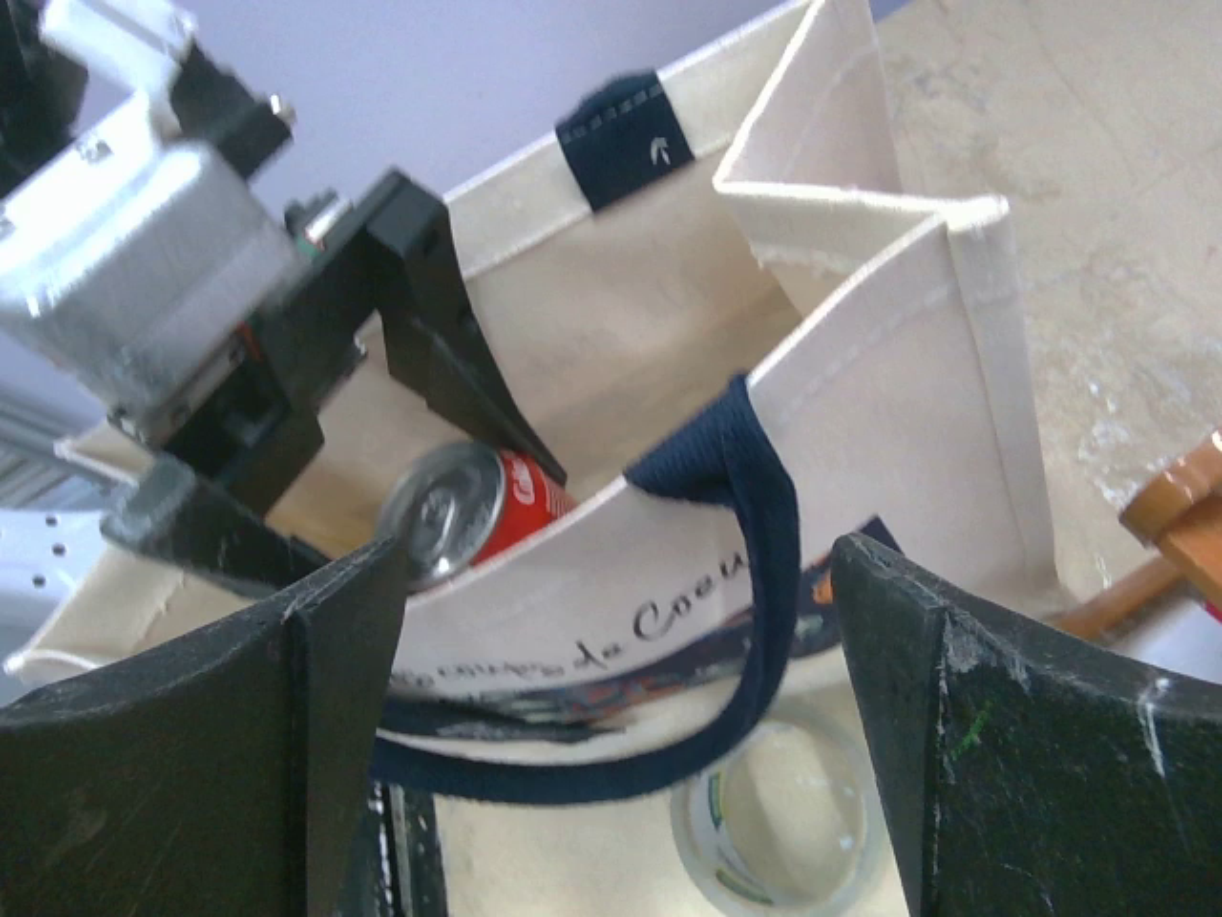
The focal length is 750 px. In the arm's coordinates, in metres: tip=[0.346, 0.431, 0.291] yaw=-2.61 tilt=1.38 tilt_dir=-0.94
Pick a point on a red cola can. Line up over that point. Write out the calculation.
Red cola can: at (468, 501)
Spot straight below the gripper: (731, 630)
Gap right in the picture ≈ -0.080 m
Gap up in the picture ≈ 0.046 m
Picture right, in the arm's axes = (cos(yaw), sin(yaw)) = (cos(-2.61), sin(-2.61)) = (-0.862, -0.507)
Picture up, in the arm's axes = (-sin(yaw), cos(yaw)) = (0.507, -0.862)
Move = gap right * picture right + gap up * picture up = -0.080 * (-0.862, -0.507) + 0.046 * (0.507, -0.862) = (0.092, 0.001) m
Goal = tip + move = (0.346, 0.431) + (0.092, 0.001) = (0.438, 0.432) m
Distance to move = sqrt(0.092^2 + 0.001^2) = 0.092 m
Already lined up (within 0.02 m)? 0.092 >= 0.02, so no
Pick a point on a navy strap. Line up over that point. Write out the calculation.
Navy strap: at (718, 459)
Spot straight below the gripper: (731, 630)
Gap right in the picture ≈ 0.018 m
Gap up in the picture ≈ 0.019 m
Picture right, in the arm's axes = (cos(yaw), sin(yaw)) = (cos(-2.61), sin(-2.61)) = (-0.862, -0.507)
Picture up, in the arm's axes = (-sin(yaw), cos(yaw)) = (0.507, -0.862)
Move = gap right * picture right + gap up * picture up = 0.018 * (-0.862, -0.507) + 0.019 * (0.507, -0.862) = (-0.006, -0.026) m
Goal = tip + move = (0.346, 0.431) + (-0.006, -0.026) = (0.340, 0.405) m
Distance to move = sqrt((-0.006)^2 + (-0.026)^2) = 0.027 m
Already lined up (within 0.02 m)? 0.027 >= 0.02, so no
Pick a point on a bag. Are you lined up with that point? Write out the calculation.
Bag: at (715, 224)
Spot straight below the gripper: (731, 630)
Gap right in the picture ≈ 0.004 m
Gap up in the picture ≈ 0.147 m
Picture right, in the arm's axes = (cos(yaw), sin(yaw)) = (cos(-2.61), sin(-2.61)) = (-0.862, -0.507)
Picture up, in the arm's axes = (-sin(yaw), cos(yaw)) = (0.507, -0.862)
Move = gap right * picture right + gap up * picture up = 0.004 * (-0.862, -0.507) + 0.147 * (0.507, -0.862) = (0.071, -0.129) m
Goal = tip + move = (0.346, 0.431) + (0.071, -0.129) = (0.417, 0.302) m
Distance to move = sqrt(0.071^2 + (-0.129)^2) = 0.147 m
Lined up (within 0.02 m)? 0.147 >= 0.02, so no
